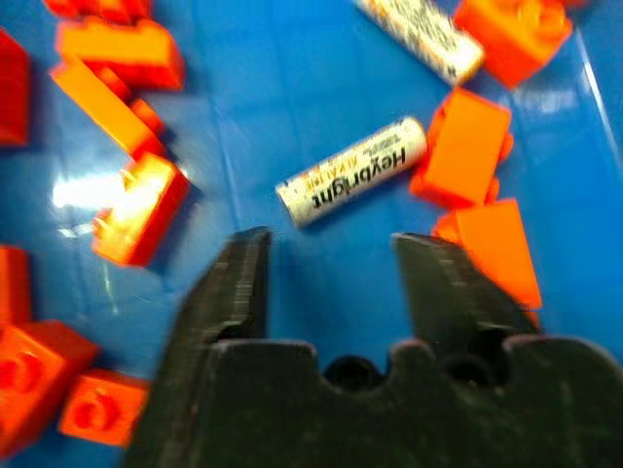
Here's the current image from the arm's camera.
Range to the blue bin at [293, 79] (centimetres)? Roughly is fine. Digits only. 13
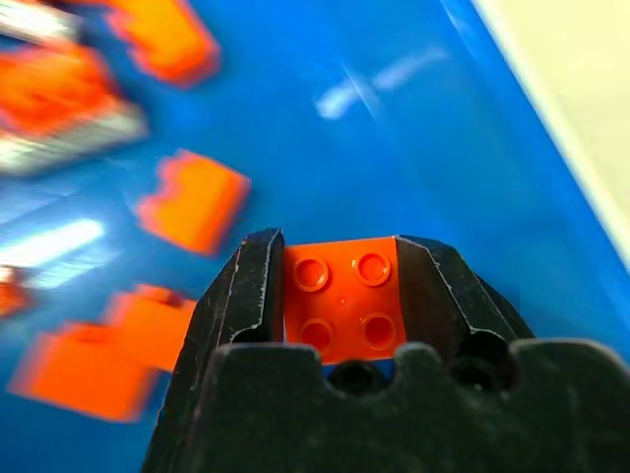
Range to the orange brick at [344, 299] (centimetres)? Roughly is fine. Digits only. 10
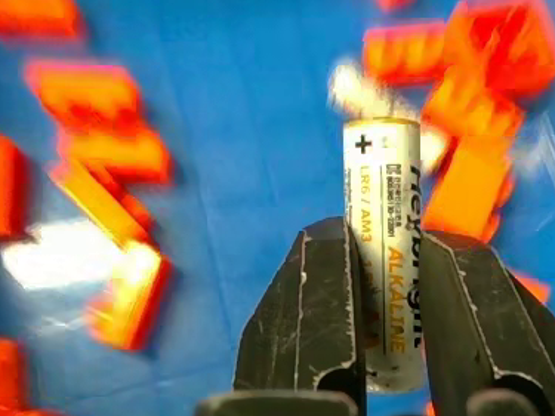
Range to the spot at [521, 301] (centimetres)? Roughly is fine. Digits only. 7
